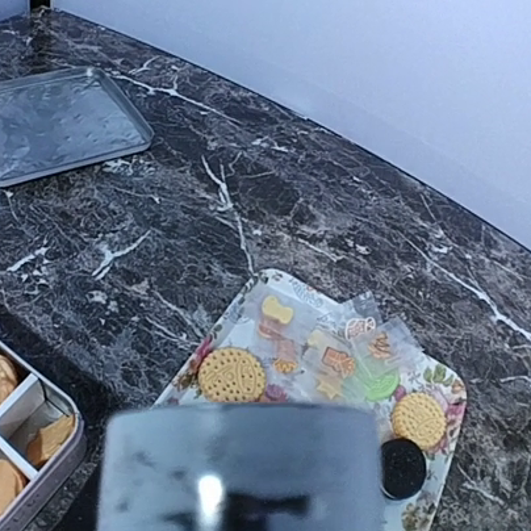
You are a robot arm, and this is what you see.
When the gripper slides sideways to push the orange cookie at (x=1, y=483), which side of the gripper trails, right or left, from the camera's view? right
Starting from the middle of the photo, should the arm slide right or left to avoid the orange cookie? right
